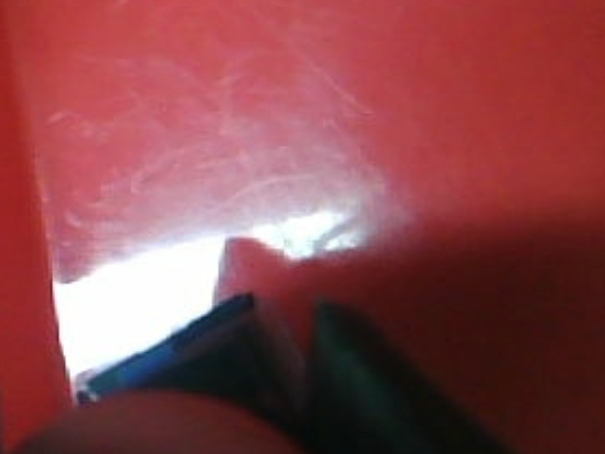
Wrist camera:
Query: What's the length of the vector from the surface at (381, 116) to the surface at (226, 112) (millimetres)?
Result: Approx. 26 millimeters
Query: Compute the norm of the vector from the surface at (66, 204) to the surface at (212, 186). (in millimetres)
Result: Approx. 27 millimeters
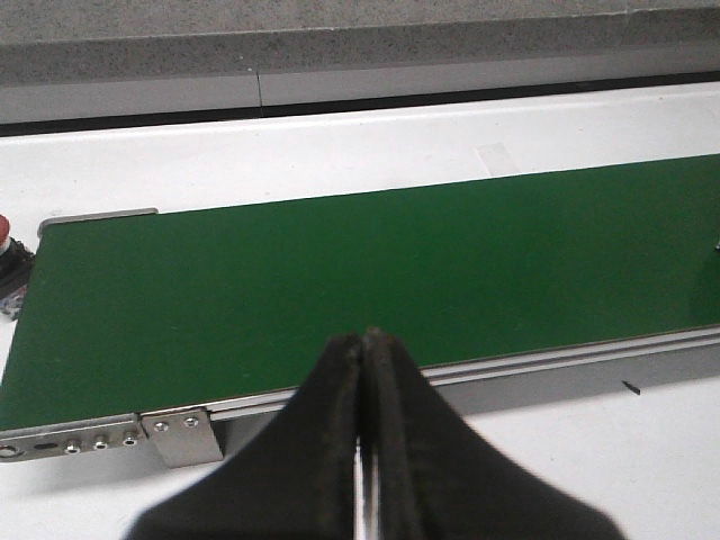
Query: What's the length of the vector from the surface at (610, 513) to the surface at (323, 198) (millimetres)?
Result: Approx. 270 millimeters
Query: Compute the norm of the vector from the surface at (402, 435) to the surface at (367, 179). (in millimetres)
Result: Approx. 453 millimeters
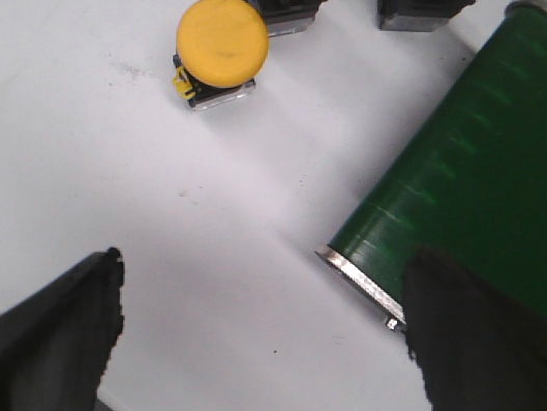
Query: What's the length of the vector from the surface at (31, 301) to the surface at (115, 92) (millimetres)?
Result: Approx. 199 millimeters
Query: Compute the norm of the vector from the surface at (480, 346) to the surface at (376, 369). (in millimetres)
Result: Approx. 219 millimeters
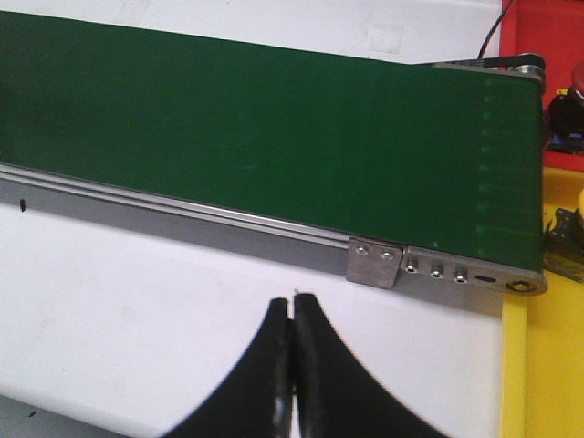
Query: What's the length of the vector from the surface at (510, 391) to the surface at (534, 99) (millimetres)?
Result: Approx. 192 millimeters
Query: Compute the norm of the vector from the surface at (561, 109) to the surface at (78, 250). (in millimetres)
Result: Approx. 390 millimeters
